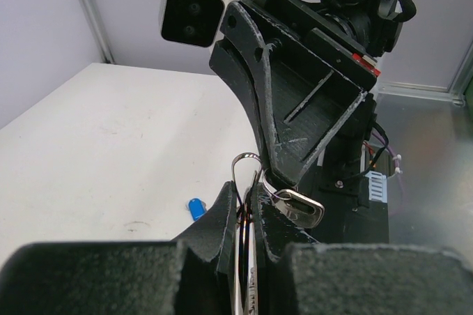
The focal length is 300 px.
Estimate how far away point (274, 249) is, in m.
0.071
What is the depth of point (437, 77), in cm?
71.9
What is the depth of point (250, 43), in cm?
18.2
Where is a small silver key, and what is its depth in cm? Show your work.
Position in the image: (302, 210)
Endpoints: (276, 198), (321, 220)
Size in pixels = √((321 - 276)² + (220 - 198)²) = 50 px
True size ≈ 2.4 cm
Distance = focal length · true size / size in pixels = 300 · 2.4 / 50 = 14.4 cm
